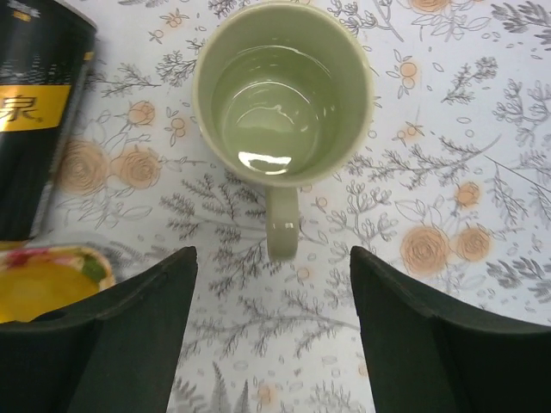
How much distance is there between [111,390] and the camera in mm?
75

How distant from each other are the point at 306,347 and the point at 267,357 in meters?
0.030

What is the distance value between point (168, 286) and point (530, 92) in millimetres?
308

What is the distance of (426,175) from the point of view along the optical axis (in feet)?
0.852

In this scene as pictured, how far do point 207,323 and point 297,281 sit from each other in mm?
73

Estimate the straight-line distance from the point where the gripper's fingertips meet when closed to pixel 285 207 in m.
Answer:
0.030

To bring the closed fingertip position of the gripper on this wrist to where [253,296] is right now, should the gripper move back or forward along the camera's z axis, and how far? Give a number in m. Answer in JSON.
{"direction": "forward", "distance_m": 0.100}

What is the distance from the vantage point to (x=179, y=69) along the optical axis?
0.783 feet

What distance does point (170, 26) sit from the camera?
9.33 inches

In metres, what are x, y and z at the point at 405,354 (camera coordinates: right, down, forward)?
(0.033, 0.037, 0.086)

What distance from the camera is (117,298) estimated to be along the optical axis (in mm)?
88

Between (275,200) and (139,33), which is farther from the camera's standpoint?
(139,33)

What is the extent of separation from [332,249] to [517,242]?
0.153 metres

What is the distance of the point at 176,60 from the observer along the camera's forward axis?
0.781ft

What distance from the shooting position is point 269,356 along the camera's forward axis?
25.2cm

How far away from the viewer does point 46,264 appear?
0.215 meters

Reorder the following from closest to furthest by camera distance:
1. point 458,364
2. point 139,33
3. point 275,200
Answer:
point 458,364 → point 275,200 → point 139,33

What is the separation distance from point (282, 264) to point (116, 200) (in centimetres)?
12.7

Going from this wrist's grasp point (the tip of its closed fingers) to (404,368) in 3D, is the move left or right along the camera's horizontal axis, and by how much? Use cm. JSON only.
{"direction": "right", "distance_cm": 3.4}

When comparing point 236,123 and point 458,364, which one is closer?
point 458,364

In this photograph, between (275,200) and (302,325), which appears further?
(302,325)

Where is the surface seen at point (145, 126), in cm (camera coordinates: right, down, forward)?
(-9.2, -5.9, 23.7)

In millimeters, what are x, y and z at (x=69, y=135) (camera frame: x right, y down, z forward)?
(-144, -52, 233)

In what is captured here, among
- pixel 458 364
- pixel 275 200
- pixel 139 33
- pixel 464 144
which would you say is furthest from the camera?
pixel 464 144

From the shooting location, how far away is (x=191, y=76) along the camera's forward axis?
0.786 feet

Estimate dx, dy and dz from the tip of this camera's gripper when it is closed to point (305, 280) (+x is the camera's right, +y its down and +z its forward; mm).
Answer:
(23, 33, 103)

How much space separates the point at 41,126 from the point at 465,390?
228 millimetres
